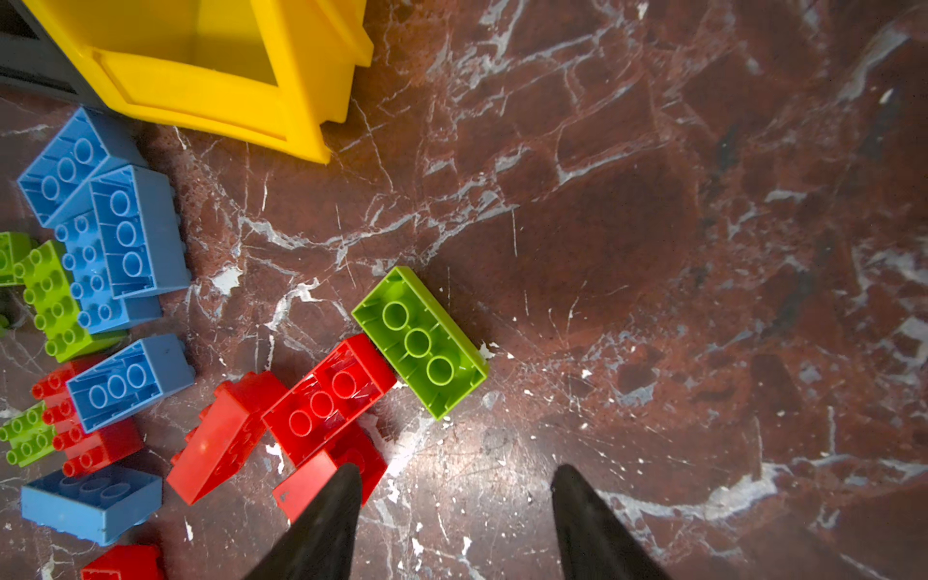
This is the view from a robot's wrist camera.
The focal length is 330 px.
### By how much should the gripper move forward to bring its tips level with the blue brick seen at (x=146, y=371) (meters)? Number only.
0.084

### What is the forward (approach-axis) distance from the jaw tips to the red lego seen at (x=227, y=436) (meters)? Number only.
0.055

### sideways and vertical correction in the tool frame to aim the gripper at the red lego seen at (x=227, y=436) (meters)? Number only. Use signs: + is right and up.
[-0.116, -0.048]

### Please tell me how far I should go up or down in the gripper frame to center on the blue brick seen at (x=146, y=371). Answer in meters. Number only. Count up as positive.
-0.034

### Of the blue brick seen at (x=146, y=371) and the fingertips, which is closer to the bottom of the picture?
the fingertips

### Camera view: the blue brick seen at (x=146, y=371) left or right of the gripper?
left

